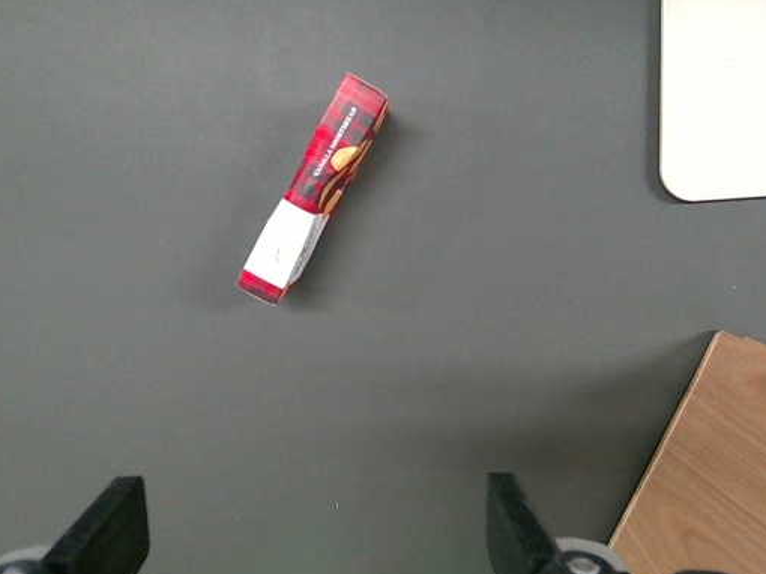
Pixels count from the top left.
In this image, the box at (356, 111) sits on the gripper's right.
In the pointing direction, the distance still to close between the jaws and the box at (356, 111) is 14 in.
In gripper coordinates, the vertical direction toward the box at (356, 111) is up.
